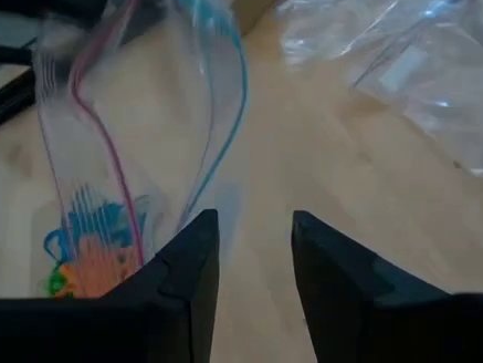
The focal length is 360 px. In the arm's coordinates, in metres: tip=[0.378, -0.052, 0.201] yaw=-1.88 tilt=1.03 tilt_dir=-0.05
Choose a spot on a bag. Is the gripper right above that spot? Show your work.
Bag: pixel (142, 99)
Spot straight below the gripper: (342, 337)
Offset right in the picture ≈ -0.204 m
Offset up in the picture ≈ 0.311 m
Picture right, in the arm's axes = (cos(yaw), sin(yaw)) = (cos(-1.88), sin(-1.88)) = (-0.304, -0.953)
Picture up, in the arm's axes = (-sin(yaw), cos(yaw)) = (0.953, -0.304)
Move = offset right · picture right + offset up · picture up = -0.204 · (-0.304, -0.953) + 0.311 · (0.953, -0.304) = (0.358, 0.100) m
Target = tip + move = (0.378, -0.052) + (0.358, 0.100) = (0.736, 0.048) m
Length of the move = √(0.358² + 0.100²) = 0.372 m
Lined up (within 0.02 m)? 0.372 ≥ 0.02, so no
